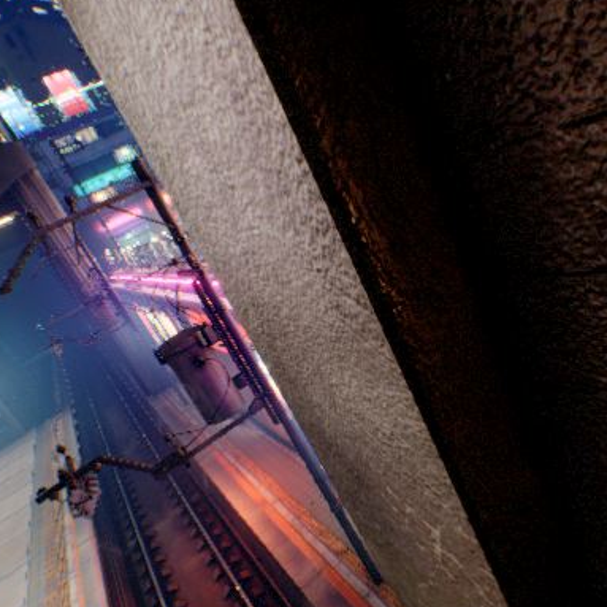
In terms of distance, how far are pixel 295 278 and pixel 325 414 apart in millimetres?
901

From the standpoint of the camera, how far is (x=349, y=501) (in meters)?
3.09

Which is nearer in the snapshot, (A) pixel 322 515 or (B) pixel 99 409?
(A) pixel 322 515

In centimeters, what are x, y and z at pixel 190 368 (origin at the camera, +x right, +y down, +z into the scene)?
(-185, 114, 874)

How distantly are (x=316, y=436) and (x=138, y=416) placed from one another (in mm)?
33564

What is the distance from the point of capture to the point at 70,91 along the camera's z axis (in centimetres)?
6052

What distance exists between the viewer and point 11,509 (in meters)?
25.7

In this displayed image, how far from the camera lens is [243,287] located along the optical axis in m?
2.50

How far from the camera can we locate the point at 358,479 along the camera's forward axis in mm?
2630

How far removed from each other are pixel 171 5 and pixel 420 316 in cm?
116

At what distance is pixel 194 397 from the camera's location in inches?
353

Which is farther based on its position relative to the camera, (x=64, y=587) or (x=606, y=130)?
(x=64, y=587)

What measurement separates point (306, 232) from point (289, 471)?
16606 millimetres

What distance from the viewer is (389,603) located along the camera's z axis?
1039cm

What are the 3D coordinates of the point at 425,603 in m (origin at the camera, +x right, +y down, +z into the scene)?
(0.75, 1.83, 2.89)

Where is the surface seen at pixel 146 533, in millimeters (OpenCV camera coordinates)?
(-6148, 9226, 20255)

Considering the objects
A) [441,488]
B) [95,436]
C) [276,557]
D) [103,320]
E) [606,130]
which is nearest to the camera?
[606,130]

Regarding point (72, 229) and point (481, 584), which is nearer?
point (481, 584)

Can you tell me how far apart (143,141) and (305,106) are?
143 cm

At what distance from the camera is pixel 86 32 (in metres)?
2.39

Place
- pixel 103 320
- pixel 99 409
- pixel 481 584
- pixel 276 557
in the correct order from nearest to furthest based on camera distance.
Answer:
1. pixel 481 584
2. pixel 276 557
3. pixel 103 320
4. pixel 99 409

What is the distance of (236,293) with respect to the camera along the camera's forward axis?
2651 millimetres

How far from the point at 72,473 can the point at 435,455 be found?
313 inches
